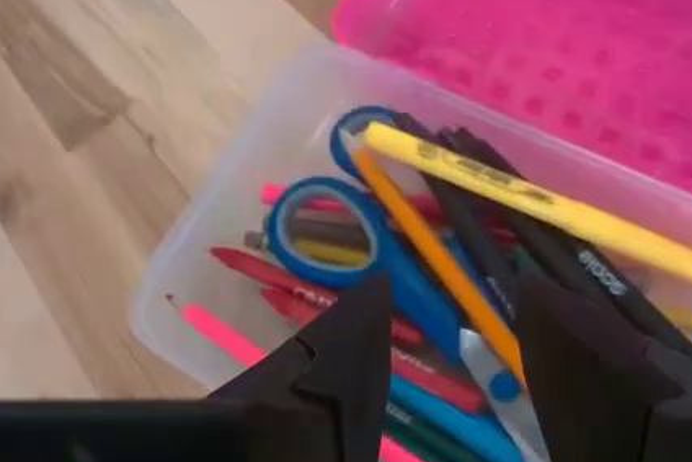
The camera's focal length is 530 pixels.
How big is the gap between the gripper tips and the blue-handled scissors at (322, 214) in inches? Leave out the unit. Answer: 4.3
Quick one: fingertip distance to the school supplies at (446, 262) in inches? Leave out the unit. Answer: 2.9
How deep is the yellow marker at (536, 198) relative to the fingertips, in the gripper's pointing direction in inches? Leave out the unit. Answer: 2.8
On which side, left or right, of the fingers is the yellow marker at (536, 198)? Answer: right
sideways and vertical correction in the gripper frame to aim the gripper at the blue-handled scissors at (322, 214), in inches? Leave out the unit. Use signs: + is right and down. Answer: [-1.7, 0.9]
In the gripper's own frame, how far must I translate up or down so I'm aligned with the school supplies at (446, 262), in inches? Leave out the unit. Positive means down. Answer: 1.1
